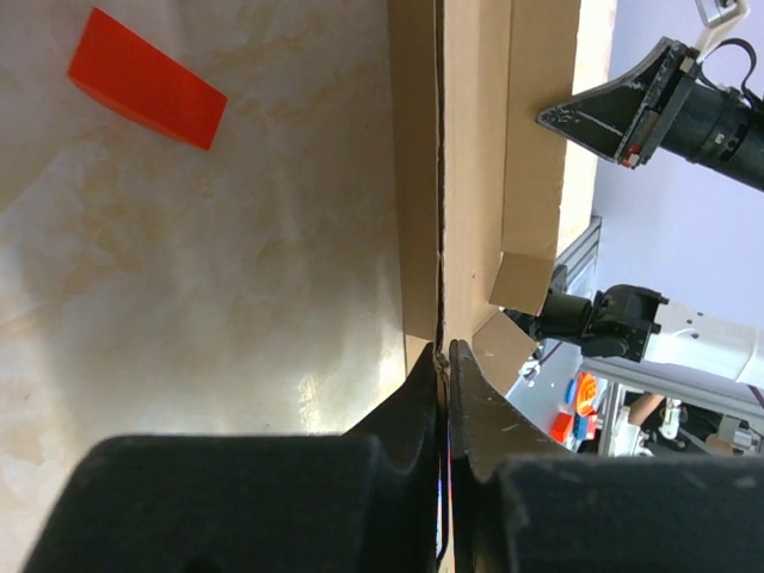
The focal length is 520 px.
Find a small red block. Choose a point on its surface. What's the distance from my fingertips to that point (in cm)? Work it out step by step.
Where the fingertips would meet: pixel (447, 353), depth ≈ 14.9 cm
Small red block: pixel (121, 71), depth ≈ 17.1 cm
Forward = object depth - fingertip depth = 17.1 - 14.9 = 2.2 cm
Right of the fingertips ≈ -11.0 cm
Down from the fingertips ≈ -9.2 cm
Distance = √(forward² + right² + down²) = √(2.2² + (-11.0)² + (-9.2)²) = 14.5 cm
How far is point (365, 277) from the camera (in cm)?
34.5
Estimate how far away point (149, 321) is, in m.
0.216
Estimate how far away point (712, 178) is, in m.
0.807
